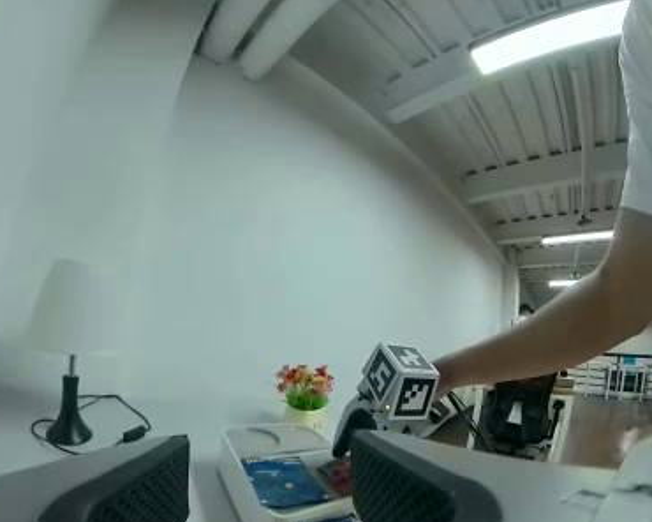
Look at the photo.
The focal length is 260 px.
| lens-to-spot at pixel (170, 240) distance (cm) | 94 |
| depth at the spot at pixel (339, 156) (cm) | 170 |
| farther of the spot at pixel (418, 201) and the spot at pixel (471, 214) | spot at pixel (471, 214) |
| camera distance difference the spot at pixel (309, 320) vs the spot at pixel (191, 263) (cm) | 39 |
| depth reading for the spot at pixel (346, 201) (cm) | 168 |
| real distance the spot at pixel (309, 320) to the spot at pixel (346, 201) (cm) | 77 |
| the spot at pixel (191, 263)–the spot at pixel (471, 214) distance (cm) | 326 |
